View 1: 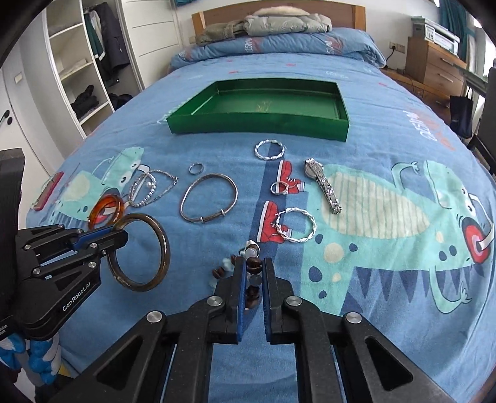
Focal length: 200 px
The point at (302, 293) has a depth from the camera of 0.14 metres.
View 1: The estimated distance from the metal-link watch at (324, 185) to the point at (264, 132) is 0.13 metres.
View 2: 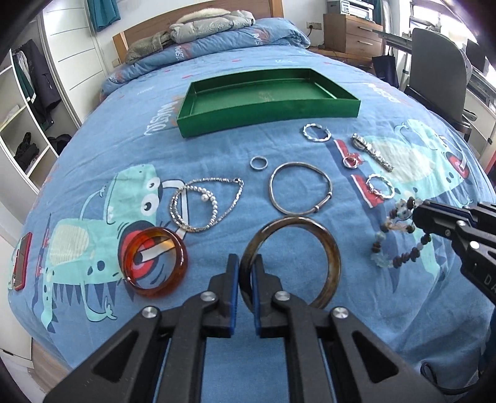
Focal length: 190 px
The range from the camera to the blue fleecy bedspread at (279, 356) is 0.12 metres.
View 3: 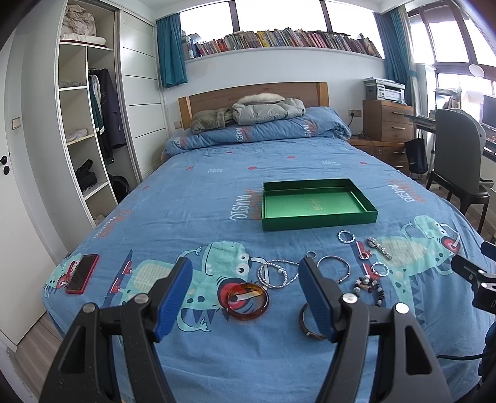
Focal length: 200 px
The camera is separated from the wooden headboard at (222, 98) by 1.80 metres.
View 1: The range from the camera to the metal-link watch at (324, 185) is 0.21 metres.
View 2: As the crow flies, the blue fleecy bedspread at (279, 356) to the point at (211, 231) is 0.13 metres.
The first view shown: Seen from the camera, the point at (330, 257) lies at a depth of 0.16 metres.
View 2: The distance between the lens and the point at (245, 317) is 0.14 metres.
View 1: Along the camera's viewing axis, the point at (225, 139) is 0.29 metres out.
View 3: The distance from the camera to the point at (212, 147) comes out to 1.53 metres.
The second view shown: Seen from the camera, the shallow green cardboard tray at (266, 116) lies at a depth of 0.26 metres.
